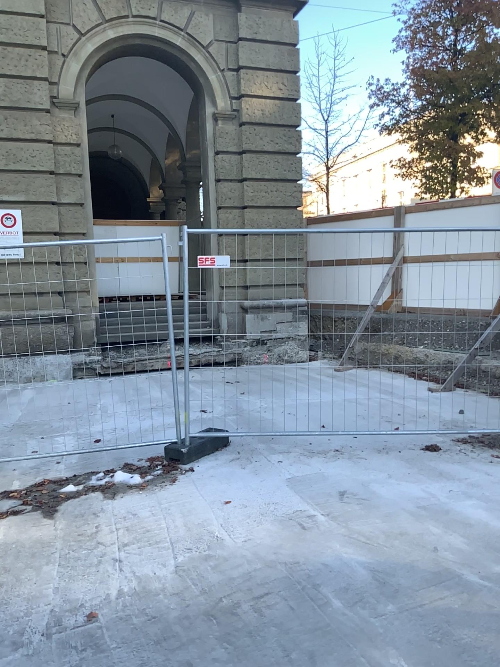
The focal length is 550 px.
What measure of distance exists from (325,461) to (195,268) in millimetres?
1972

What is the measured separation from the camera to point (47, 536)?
3.51m

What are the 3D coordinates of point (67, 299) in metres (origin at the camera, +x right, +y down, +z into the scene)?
(-1.54, -0.23, 4.70)

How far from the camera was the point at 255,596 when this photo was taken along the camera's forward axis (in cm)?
267

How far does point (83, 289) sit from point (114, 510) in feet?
6.19

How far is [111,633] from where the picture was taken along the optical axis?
8.10 ft

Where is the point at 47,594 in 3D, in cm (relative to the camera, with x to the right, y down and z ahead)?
(-104, 138, 285)

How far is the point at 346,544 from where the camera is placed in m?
3.14

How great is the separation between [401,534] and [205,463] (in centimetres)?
193

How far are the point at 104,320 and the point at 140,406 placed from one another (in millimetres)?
842

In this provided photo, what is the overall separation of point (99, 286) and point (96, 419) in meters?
1.19

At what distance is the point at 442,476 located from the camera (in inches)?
164

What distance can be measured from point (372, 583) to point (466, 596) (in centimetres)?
43

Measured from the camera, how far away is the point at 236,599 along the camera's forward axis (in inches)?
105

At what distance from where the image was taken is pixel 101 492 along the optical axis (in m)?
4.18

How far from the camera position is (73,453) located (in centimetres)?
484

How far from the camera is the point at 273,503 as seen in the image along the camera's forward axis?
379 cm

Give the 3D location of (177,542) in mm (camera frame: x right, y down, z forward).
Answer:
(-430, 1290, 3307)
